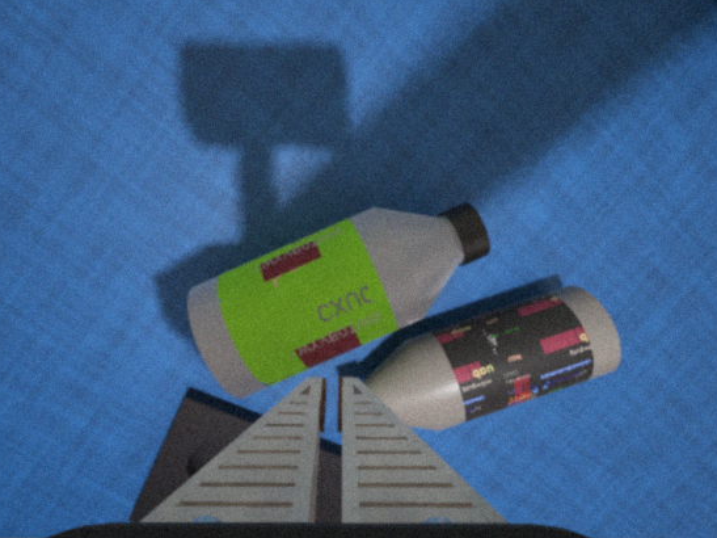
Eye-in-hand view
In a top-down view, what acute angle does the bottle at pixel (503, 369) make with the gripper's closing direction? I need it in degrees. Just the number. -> 18
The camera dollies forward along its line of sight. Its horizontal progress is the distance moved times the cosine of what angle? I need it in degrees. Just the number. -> 77
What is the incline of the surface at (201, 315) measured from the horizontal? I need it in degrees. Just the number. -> 42
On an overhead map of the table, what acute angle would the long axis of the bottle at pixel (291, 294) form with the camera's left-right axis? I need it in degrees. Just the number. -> 23
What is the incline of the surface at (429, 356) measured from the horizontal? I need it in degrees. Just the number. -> 58
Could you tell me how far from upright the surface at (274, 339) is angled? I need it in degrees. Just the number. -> 87
